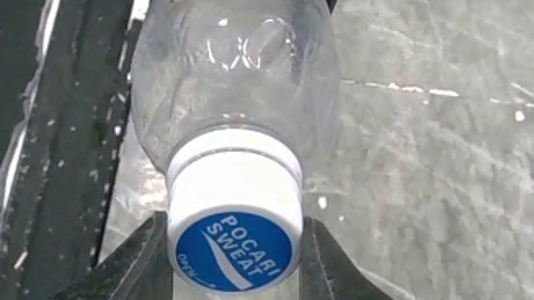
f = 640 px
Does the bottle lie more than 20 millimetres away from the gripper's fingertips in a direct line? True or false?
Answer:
True
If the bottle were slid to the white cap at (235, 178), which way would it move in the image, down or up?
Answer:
Down
